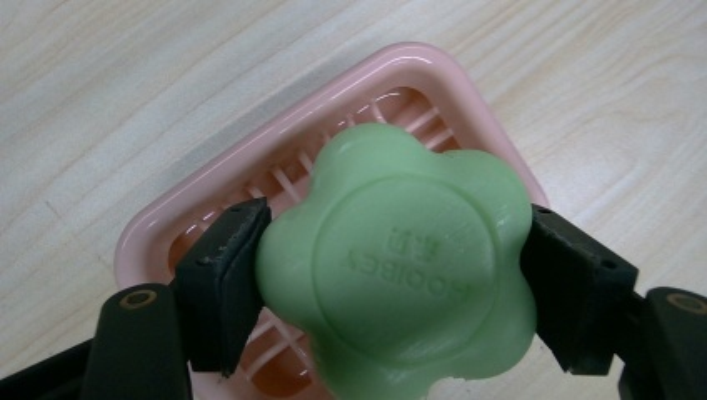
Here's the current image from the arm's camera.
Q1. How far away from the viewer does the pink dish at [417, 67] sit?
A1. ~11.4 centimetres

Q2. Along the viewing direction, how far away is the spot at [562, 49]?
A2. ~15.3 centimetres

Q3. What's the depth to the spot at [285, 299]?
A3. ~7.5 centimetres

